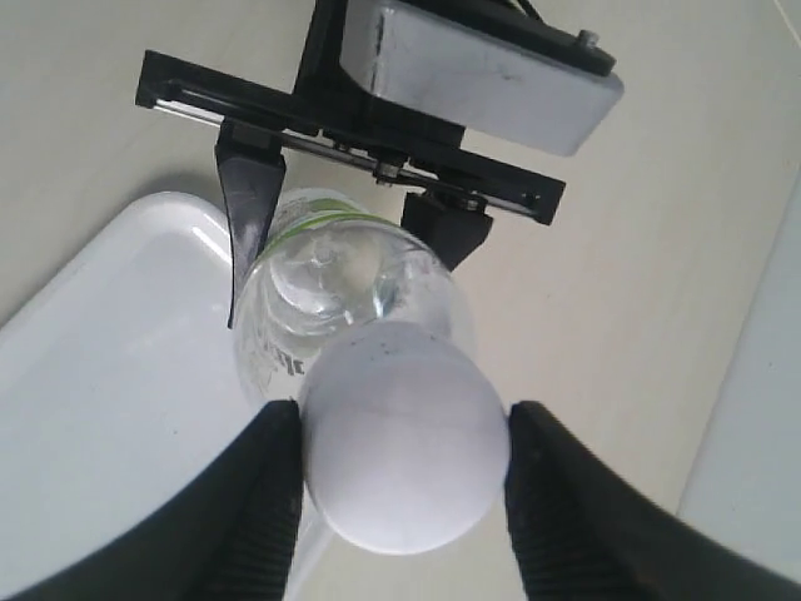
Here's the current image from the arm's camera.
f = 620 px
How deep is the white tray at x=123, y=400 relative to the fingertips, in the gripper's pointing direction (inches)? The white tray at x=123, y=400: 6.2 in.
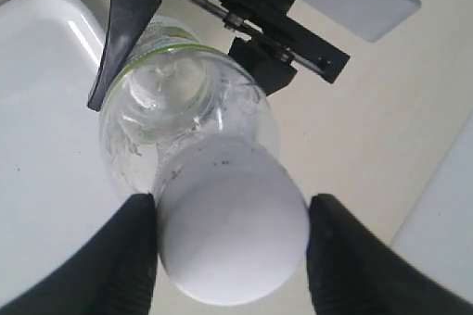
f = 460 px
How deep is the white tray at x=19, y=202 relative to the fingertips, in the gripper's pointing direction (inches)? The white tray at x=19, y=202: 6.2 in.
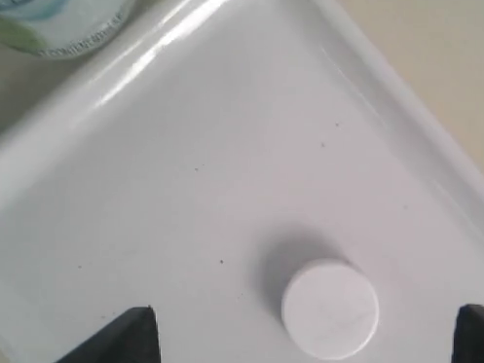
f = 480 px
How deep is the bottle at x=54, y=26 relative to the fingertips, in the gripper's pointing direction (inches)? The bottle at x=54, y=26: 3.6 in.
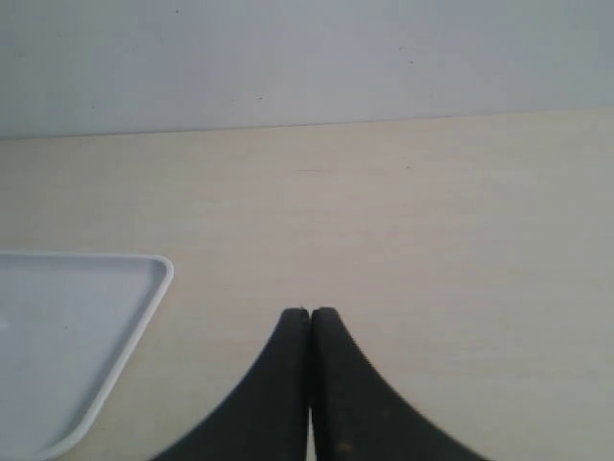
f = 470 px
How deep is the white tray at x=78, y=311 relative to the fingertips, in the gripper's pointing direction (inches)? The white tray at x=78, y=311: 9.2 in.
